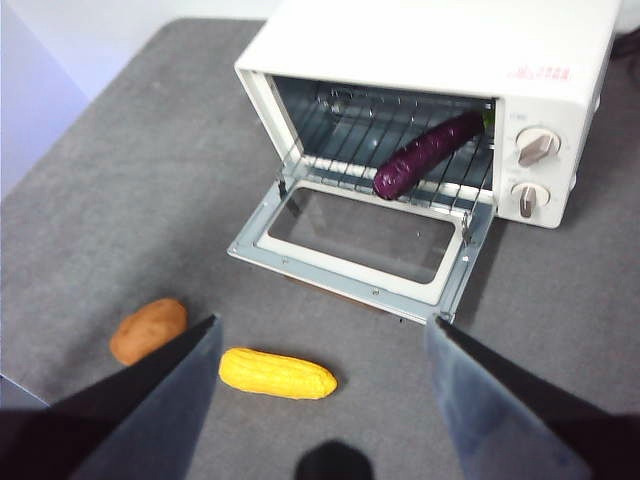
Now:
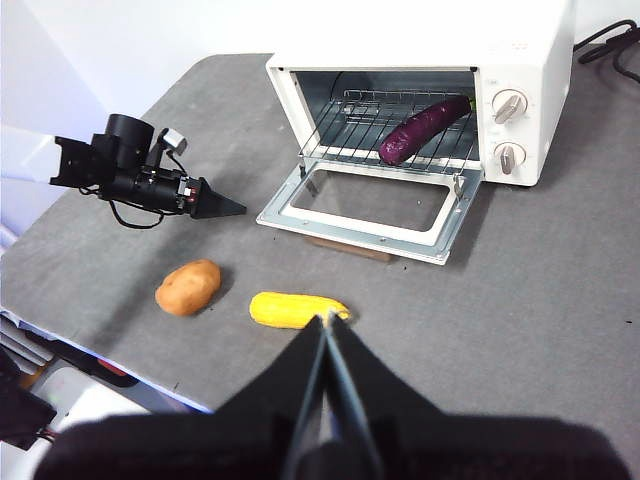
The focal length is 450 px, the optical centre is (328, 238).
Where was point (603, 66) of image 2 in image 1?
[637, 65]
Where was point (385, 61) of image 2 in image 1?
[383, 79]
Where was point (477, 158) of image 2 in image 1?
[490, 187]
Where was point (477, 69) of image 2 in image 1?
[500, 99]
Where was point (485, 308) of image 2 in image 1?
hidden
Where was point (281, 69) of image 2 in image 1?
[254, 72]
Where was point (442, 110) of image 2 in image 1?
[450, 133]
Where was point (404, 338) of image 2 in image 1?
[398, 414]
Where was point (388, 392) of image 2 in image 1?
on the gripper
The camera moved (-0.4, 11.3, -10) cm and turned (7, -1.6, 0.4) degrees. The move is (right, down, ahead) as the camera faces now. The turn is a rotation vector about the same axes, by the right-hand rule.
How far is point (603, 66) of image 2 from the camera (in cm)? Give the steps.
Match in image 1: (637, 65)
Lens distortion: small
With the camera's turn undone = (637, 65) rotated by (-7, 1.6, -0.4) degrees = (642, 121)
Shift in y = 121 - 66 = 55 px
Pixels from centre = 121 - 238 = -117 px
Depth = (focal length * move down - pixels from centre * move ahead) / shift = (450 * 11.3 - (-117) * (-10)) / 55 = (5085 - 1170) / 55 = 3915 / 55 = 71.2 cm
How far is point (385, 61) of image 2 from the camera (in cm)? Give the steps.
Match in image 1: (383, 79)
Lens distortion: small
With the camera's turn undone = (383, 79) rotated by (-7, 1.6, -0.4) degrees = (393, 138)
Shift in y = 138 - 61 = 77 px
Pixels from centre = 138 - 238 = -100 px
Depth = (focal length * move down - pixels from centre * move ahead) / shift = (450 * 11.3 - (-100) * (-10)) / 77 = (5085 - 1000) / 77 = 4085 / 77 = 53.1 cm
